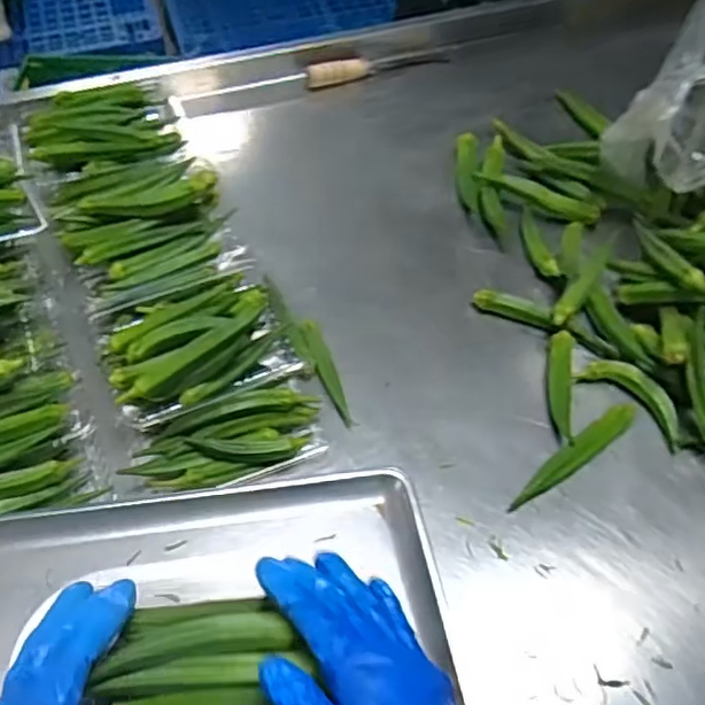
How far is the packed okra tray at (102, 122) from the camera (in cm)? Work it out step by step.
Edges: (30, 156), (179, 134)
Actual size across the view ≈ 17.6 cm
Size in pixels = √((179 − 30)² + (156 − 134)²) = 151 px
Focal length ≈ 680 px
Distance = focal length × actual size ÷ size in pixels = 680 × 17.6 ÷ 151 = 79.3 cm
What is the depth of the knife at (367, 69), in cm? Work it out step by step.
Edges: (305, 84), (446, 56)
Actual size across the view ≈ 19.5 cm
Size in pixels = √((446 − 305)² + (84 − 56)²) = 144 px
Distance = focal length × actual size ÷ size in pixels = 680 × 19.5 ÷ 144 = 92.1 cm
